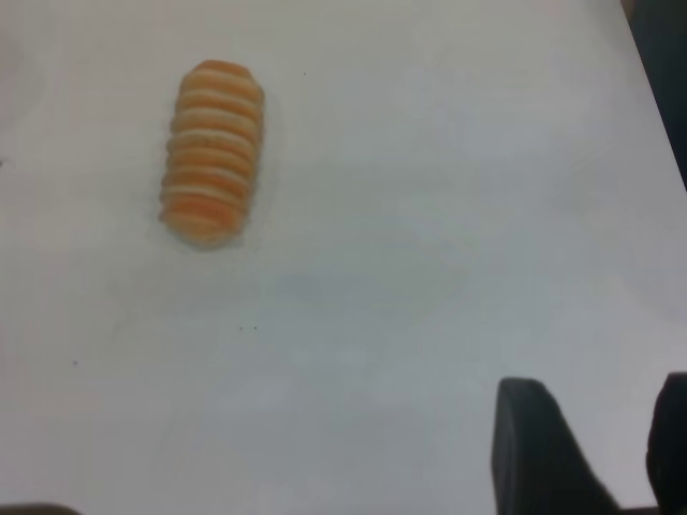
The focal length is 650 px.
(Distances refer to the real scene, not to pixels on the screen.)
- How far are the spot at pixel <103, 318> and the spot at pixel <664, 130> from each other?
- approximately 44.3 cm
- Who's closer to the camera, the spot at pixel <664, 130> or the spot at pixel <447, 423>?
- the spot at pixel <447, 423>
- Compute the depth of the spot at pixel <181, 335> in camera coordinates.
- approximately 43.6 cm
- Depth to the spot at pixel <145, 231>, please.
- approximately 46.9 cm
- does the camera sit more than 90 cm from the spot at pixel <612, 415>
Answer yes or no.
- no
